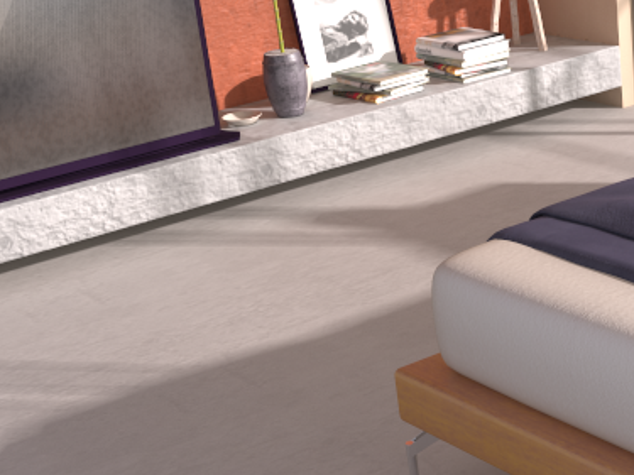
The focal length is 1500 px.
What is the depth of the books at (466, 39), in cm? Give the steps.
Opposite edges: (415, 46), (503, 34)
Real size ~ 36.1 cm
Size in the image = sqrt((503 - 415)**2 + (46 - 34)**2) = 89 px
Distance = focal length * real size / size in the image = 1500 * 36.1 / 89 = 608.4 cm
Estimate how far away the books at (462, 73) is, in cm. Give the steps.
Opposite edges: (428, 75), (509, 70)
Real size ~ 33.6 cm
Size in the image = sqrt((509 - 428)**2 + (75 - 70)**2) = 81 px
Distance = focal length * real size / size in the image = 1500 * 33.6 / 81 = 622.2 cm
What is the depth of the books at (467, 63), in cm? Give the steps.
Opposite edges: (418, 57), (508, 56)
Real size ~ 37.0 cm
Size in the image = sqrt((508 - 418)**2 + (57 - 56)**2) = 90 px
Distance = focal length * real size / size in the image = 1500 * 37.0 / 90 = 616.7 cm
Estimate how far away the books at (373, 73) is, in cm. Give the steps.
Opposite edges: (331, 81), (426, 68)
Real size ~ 38.2 cm
Size in the image = sqrt((426 - 331)**2 + (81 - 68)**2) = 96 px
Distance = focal length * real size / size in the image = 1500 * 38.2 / 96 = 596.9 cm
